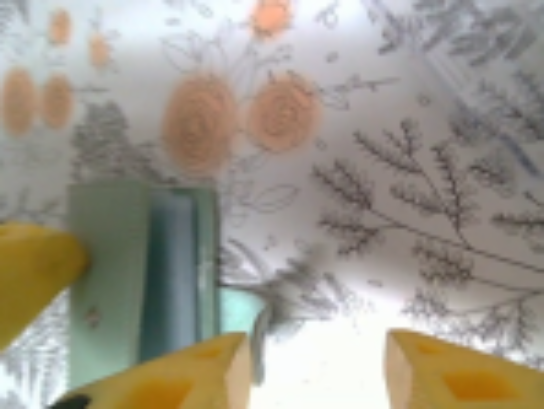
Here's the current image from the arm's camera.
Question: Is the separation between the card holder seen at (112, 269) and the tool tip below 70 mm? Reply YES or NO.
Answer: NO.

